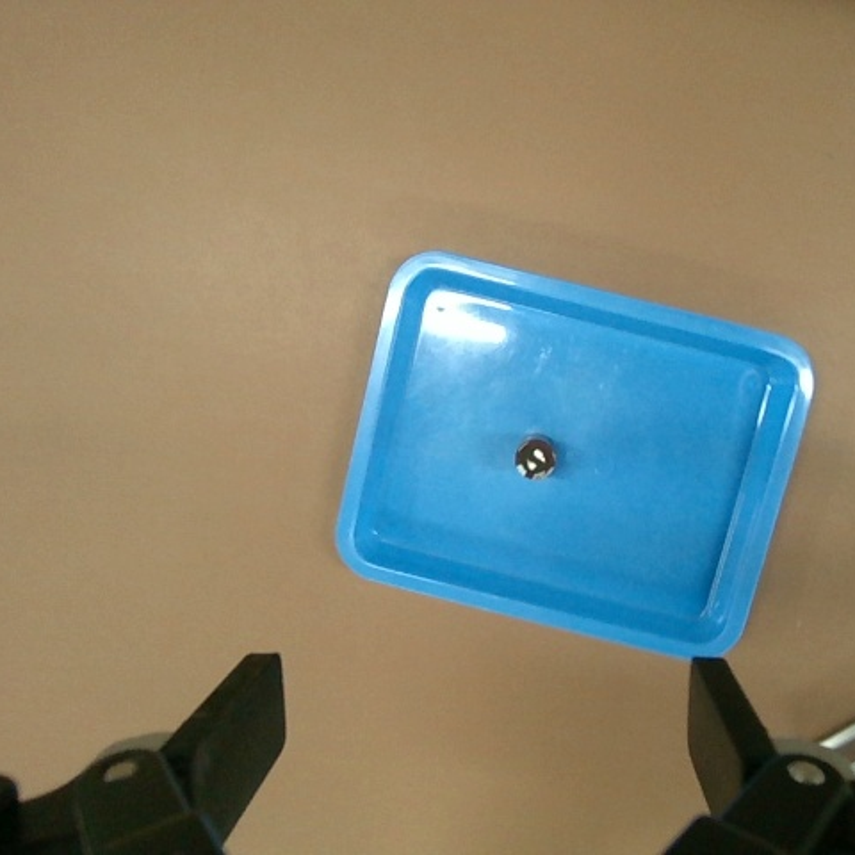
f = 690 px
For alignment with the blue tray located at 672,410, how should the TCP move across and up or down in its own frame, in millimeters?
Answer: Right by 124 mm; up by 47 mm.
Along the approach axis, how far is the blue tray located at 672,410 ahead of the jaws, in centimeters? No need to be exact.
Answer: Approx. 40 cm.
